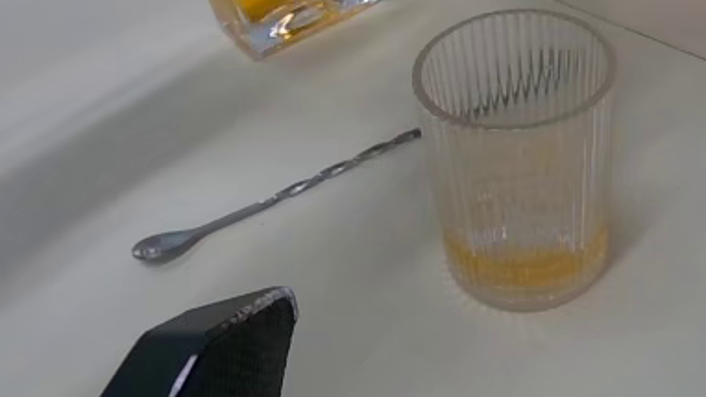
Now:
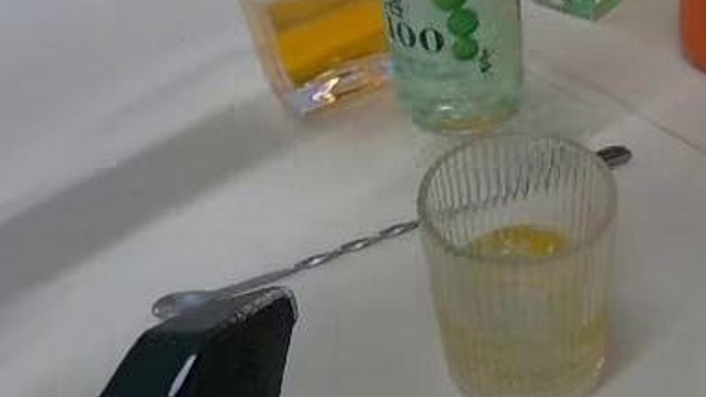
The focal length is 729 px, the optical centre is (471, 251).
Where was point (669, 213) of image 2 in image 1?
[649, 106]
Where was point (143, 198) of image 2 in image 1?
[105, 151]
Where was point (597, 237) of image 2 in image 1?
[599, 98]
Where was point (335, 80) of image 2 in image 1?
[289, 16]
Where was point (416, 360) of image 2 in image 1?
[416, 271]
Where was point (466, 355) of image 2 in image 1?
[471, 249]
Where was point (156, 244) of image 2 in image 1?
[126, 194]
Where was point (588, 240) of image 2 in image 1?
[590, 102]
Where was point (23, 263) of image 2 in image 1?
out of view
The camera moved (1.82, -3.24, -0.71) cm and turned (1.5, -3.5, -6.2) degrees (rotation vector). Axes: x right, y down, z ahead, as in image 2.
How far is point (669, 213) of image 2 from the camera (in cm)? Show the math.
Match in image 1: (649, 106)
Lens distortion: small
With the camera's turn undone = (649, 106) rotated by (-1.5, 3.5, 6.2) degrees = (710, 146)
Parallax in y = 146 - 213 = -67 px
Pixels from centre = 146 - 251 = -105 px
Depth = (focal length · move down - pixels from centre · move ahead) / parallax = (729 · (-3.24) - (-105) · (-0.71)) / (-67) = (-2361.96 - 74.55) / (-67) = -2436.51 / (-67) = 36.4 cm
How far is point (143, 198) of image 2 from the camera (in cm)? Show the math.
Match in image 1: (105, 151)
Lens distortion: small
With the camera's turn undone = (105, 151) rotated by (-1.5, 3.5, 6.2) degrees = (172, 138)
Parallax in y = 138 - 198 = -60 px
Pixels from centre = 138 - 251 = -113 px
Depth = (focal length · move down - pixels from centre · move ahead) / parallax = (729 · (-3.24) - (-113) · (-0.71)) / (-60) = (-2361.96 - 80.23) / (-60) = -2442.19 / (-60) = 40.7 cm
